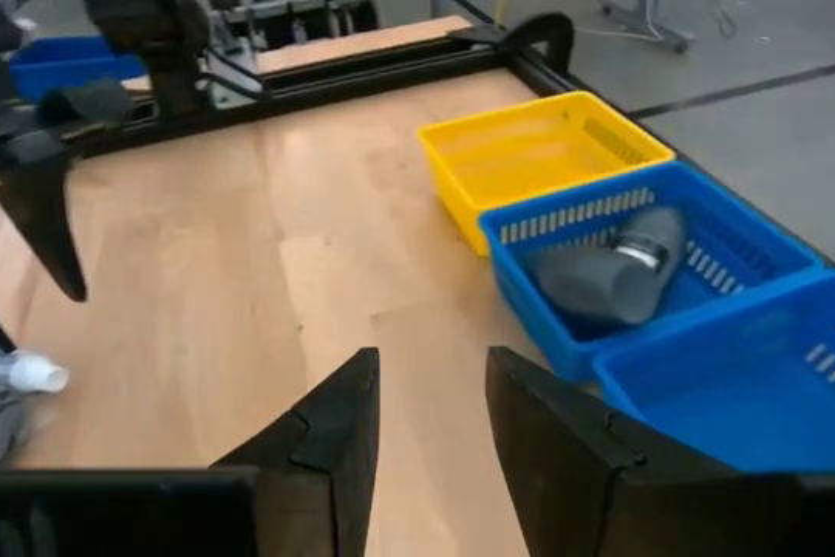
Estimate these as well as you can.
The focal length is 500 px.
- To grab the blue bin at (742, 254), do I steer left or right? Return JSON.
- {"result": "right"}
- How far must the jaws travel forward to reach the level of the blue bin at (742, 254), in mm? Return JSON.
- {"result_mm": 189}
